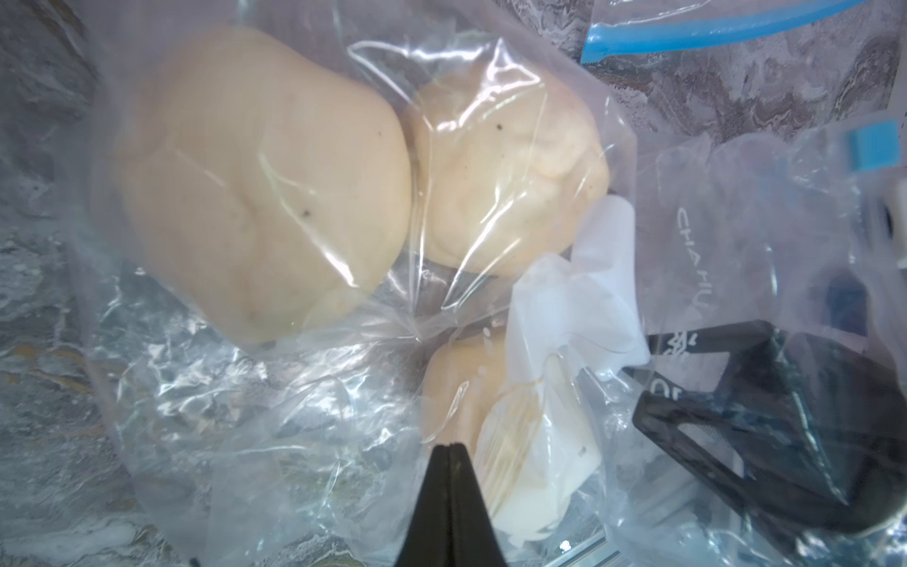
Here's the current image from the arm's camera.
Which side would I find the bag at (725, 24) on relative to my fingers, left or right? Right.
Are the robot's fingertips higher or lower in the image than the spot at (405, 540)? Higher.
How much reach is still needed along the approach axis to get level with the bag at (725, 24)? 13.5 centimeters.
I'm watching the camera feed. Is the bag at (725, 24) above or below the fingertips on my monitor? Above.
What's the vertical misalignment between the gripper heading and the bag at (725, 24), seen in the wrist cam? Up by 12.3 centimeters.
